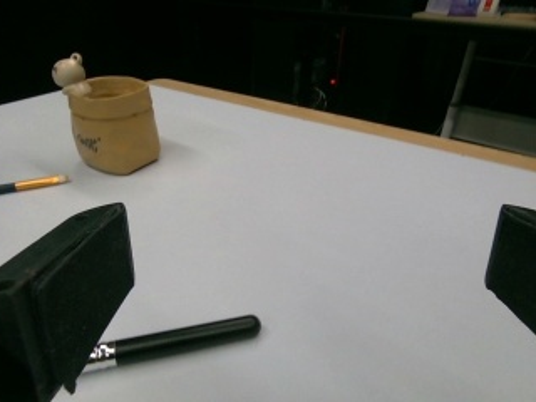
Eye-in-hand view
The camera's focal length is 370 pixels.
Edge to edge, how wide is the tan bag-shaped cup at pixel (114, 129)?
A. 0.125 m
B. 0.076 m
B.
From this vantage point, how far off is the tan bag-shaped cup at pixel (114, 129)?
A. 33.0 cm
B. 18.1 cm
A.
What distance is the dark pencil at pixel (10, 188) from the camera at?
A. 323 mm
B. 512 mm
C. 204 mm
A.
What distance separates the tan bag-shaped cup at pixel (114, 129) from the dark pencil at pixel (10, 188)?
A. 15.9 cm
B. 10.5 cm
B.
